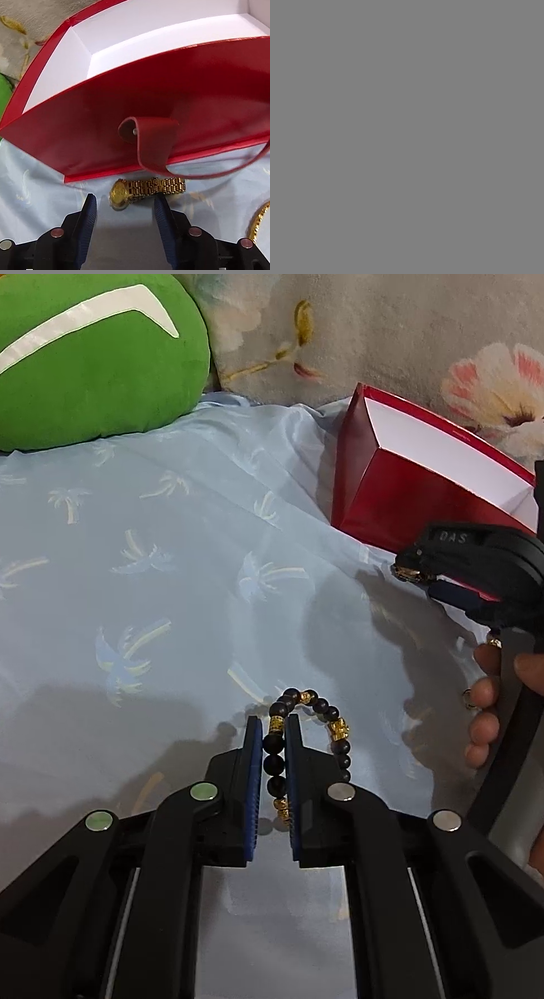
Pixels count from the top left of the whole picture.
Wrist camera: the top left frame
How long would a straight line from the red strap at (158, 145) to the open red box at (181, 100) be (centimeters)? 2.6 centimeters
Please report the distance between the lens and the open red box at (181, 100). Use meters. 0.087 meters
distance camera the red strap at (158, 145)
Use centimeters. 8.9 centimeters
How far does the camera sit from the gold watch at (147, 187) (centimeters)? 12.2 centimeters
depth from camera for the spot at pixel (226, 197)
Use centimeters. 10.4 centimeters
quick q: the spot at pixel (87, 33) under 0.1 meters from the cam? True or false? false
